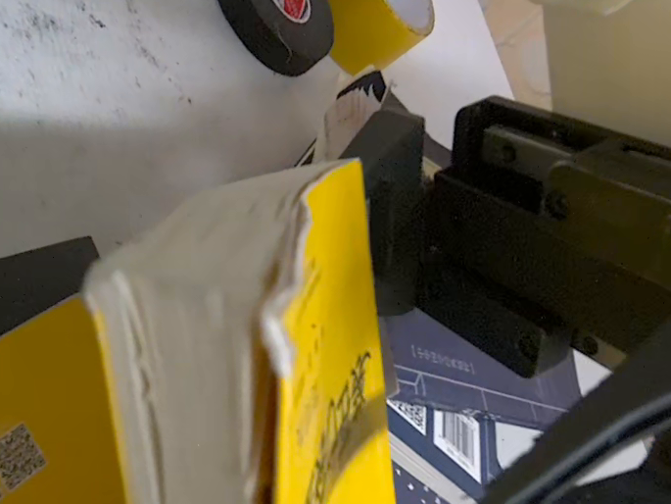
point x=424, y=487 depth from viewpoint: 10 inches
point x=266, y=18 distance from viewpoint: 15 inches
distance camera to point x=651, y=180: 7 inches
estimated depth of point x=332, y=37: 17 inches
line length point x=266, y=18 to point x=346, y=15: 3 inches
farthest of point x=346, y=15 and point x=154, y=140: point x=346, y=15
measured distance point x=486, y=416 to point x=424, y=487: 2 inches
point x=486, y=416 observed depth: 12 inches
